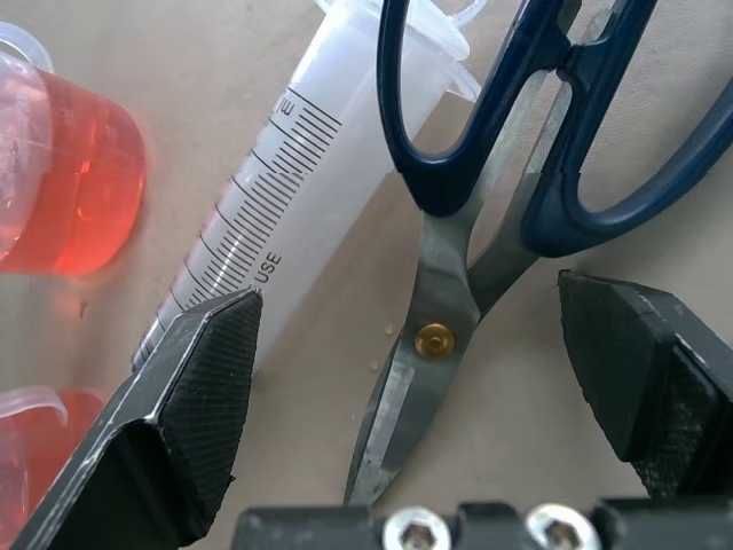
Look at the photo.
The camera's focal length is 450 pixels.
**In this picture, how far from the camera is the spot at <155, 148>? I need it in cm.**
19.1

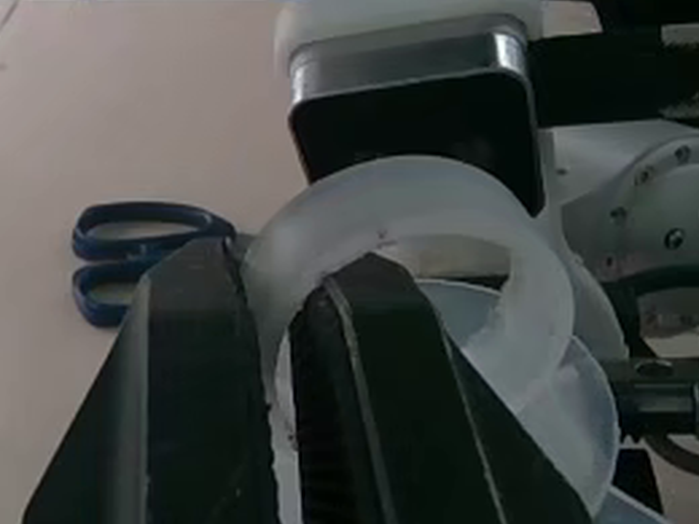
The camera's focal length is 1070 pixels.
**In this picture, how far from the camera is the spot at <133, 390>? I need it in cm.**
7.2

